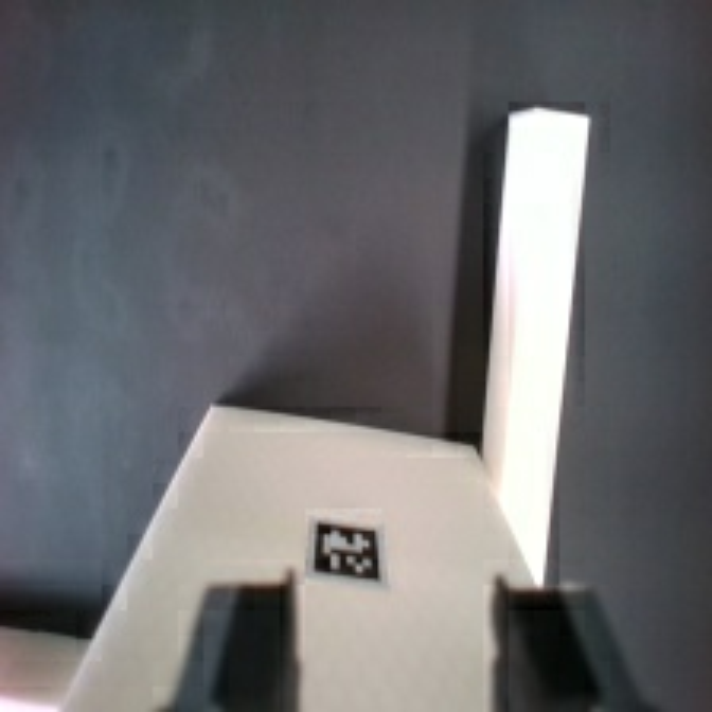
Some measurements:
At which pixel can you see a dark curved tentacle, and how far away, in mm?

I can't find the dark curved tentacle in this picture.

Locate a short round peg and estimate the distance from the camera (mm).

This image doesn't seem to have a short round peg in it.

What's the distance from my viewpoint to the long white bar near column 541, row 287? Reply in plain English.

The long white bar near column 541, row 287 is at a depth of 194 millimeters.

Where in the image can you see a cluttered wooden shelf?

I don't see any cluttered wooden shelf in this image.

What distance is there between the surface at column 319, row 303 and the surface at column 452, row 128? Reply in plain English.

The distance separating the surface at column 319, row 303 and the surface at column 452, row 128 is roughly 71 millimeters.

